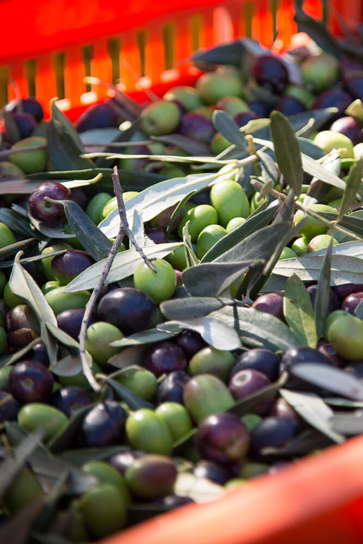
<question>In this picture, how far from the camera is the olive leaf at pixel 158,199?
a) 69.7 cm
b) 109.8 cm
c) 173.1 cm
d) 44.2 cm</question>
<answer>d</answer>
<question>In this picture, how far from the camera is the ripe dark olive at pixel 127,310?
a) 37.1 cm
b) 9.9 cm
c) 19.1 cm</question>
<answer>a</answer>
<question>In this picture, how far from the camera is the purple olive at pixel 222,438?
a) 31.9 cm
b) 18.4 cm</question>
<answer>a</answer>
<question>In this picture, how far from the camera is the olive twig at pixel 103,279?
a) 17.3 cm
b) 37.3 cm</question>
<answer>b</answer>
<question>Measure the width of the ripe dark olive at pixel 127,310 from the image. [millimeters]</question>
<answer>17 mm.</answer>
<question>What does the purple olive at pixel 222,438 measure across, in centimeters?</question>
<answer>1.8 cm.</answer>
